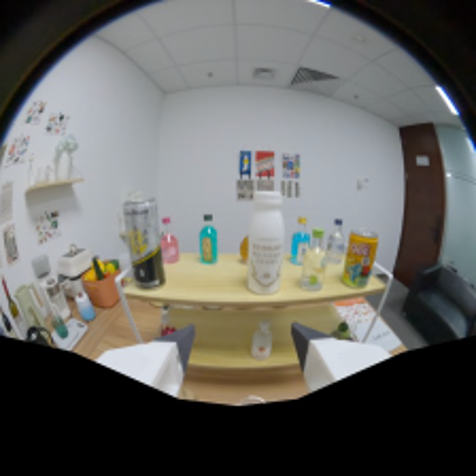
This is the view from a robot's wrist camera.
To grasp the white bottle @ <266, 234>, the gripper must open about 0.05 m.
